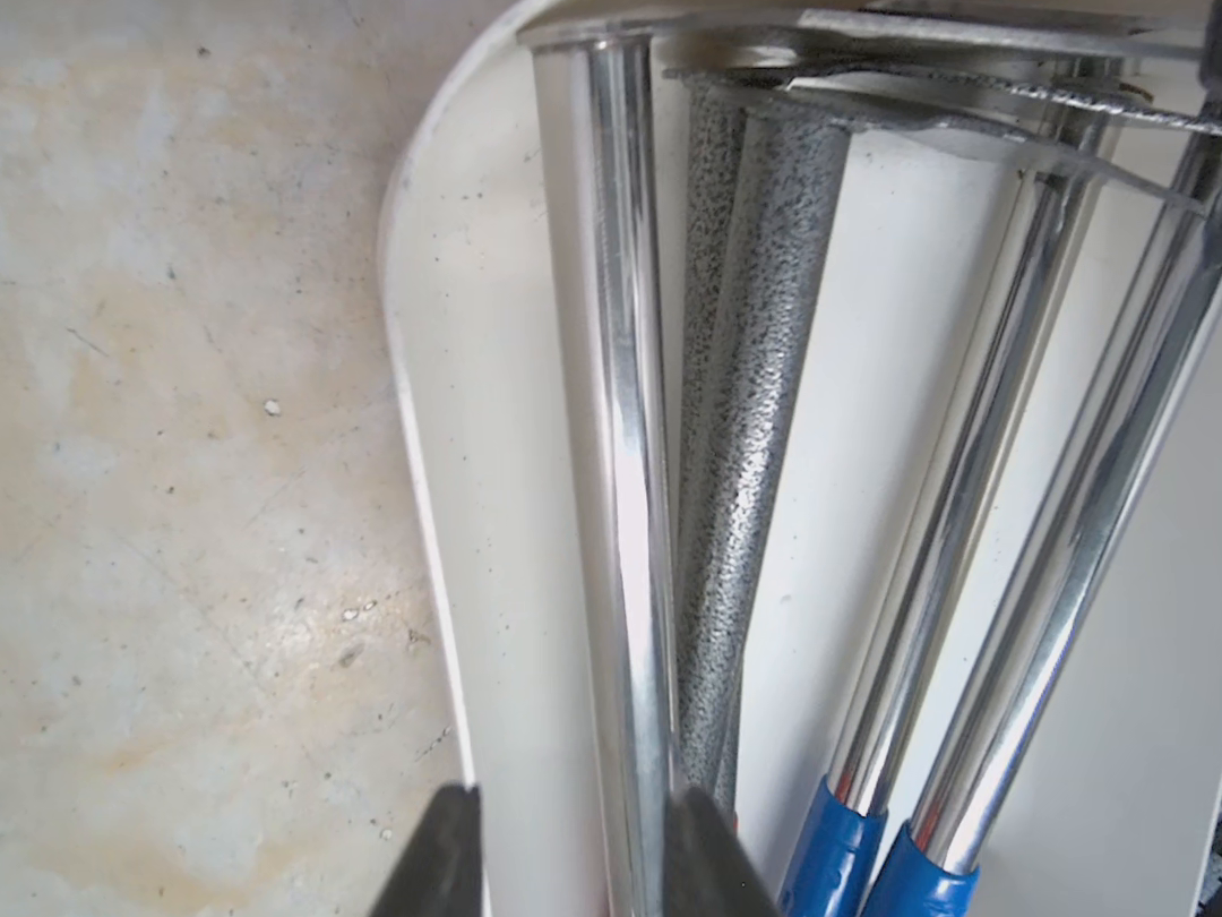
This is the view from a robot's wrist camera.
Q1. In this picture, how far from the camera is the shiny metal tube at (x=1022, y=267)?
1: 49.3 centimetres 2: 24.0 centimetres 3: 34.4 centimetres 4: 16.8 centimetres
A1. 2: 24.0 centimetres

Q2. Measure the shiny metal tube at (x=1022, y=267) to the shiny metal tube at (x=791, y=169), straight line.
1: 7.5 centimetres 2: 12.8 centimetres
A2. 2: 12.8 centimetres

